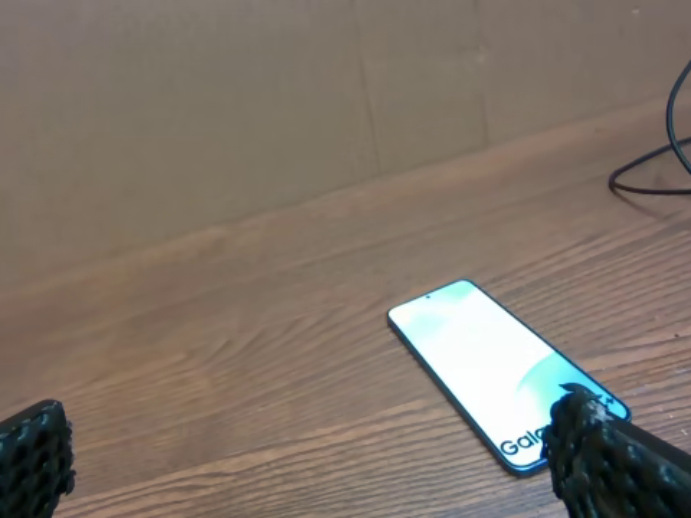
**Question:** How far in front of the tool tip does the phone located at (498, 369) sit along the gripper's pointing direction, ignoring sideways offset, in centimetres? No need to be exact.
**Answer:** Around 17 centimetres to go.

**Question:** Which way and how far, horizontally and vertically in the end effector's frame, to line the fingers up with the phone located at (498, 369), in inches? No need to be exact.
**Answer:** The alignment correction needed for the phone located at (498, 369) in the tool frame is 5 inches right and 5 inches down.

